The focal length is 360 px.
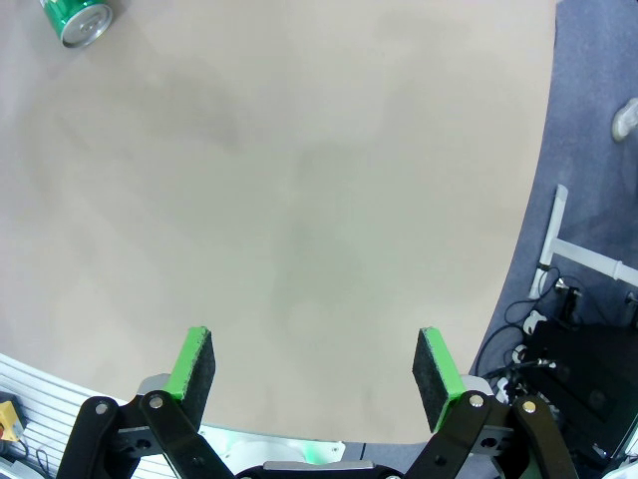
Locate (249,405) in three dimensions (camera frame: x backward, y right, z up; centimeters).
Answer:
(-34.5, -7.4, -16.6)

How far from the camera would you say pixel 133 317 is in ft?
1.013

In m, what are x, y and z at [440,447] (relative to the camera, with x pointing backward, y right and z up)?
(-0.071, 0.028, -0.047)

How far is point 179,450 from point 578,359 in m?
1.477

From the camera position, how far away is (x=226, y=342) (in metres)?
0.326

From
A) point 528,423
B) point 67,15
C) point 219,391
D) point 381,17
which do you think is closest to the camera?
point 528,423

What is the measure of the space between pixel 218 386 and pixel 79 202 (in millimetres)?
226

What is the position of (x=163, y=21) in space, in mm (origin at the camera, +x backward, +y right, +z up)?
(-254, -139, 199)

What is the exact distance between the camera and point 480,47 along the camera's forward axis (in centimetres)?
29.4

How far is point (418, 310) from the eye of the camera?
0.344m

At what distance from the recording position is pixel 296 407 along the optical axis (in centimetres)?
35.2

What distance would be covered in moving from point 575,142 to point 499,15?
1.397 metres

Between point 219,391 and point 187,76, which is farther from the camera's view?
point 219,391

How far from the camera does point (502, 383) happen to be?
1.453 meters

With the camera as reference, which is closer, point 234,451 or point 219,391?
point 219,391

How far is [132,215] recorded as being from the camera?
11.37 inches

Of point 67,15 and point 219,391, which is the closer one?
point 67,15

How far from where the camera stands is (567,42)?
1174mm

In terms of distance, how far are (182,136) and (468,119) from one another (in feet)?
0.853

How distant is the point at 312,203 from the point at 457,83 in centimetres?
18.0

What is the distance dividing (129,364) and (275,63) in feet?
1.054

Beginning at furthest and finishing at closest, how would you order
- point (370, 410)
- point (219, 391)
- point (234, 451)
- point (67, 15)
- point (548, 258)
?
point (548, 258) → point (234, 451) → point (370, 410) → point (219, 391) → point (67, 15)

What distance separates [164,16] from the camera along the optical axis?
252mm
